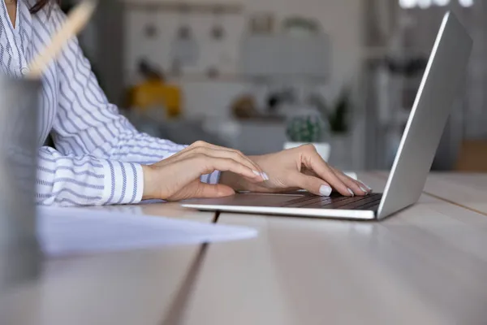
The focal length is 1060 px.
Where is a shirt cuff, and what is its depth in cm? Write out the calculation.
Location: (122, 183)
Opposite edges: (120, 162), (123, 203)
Size in the image = √((123 − 120)² + (203 − 162)²) = 41 px
True size ≈ 5.1 cm
Distance from the camera = focal length × true size / size in the image = 1060 × 5.1 / 41 = 131.9 cm
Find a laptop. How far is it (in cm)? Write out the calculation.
Location: (406, 156)
Opposite edges: (201, 210), (471, 46)
Size in the image = √((471 − 201)² + (210 − 46)²) = 316 px
True size ≈ 37.0 cm
Distance from the camera = focal length × true size / size in the image = 1060 × 37.0 / 316 = 124.1 cm
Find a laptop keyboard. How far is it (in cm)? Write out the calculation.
Location: (336, 202)
Opposite edges: (281, 205), (380, 201)
Size in the image = √((380 − 281)² + (205 − 201)²) = 99 px
True size ≈ 12.1 cm
Distance from the camera = focal length × true size / size in the image = 1060 × 12.1 / 99 = 129.6 cm
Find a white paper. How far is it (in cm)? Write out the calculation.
Location: (123, 231)
Opposite edges: (37, 228), (256, 233)
Size in the image = √((256 − 37)² + (233 − 228)²) = 219 px
True size ≈ 20.7 cm
Distance from the camera = focal length × true size / size in the image = 1060 × 20.7 / 219 = 100.2 cm
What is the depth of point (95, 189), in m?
1.292
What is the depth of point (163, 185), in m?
1.318
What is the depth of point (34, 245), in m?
0.776
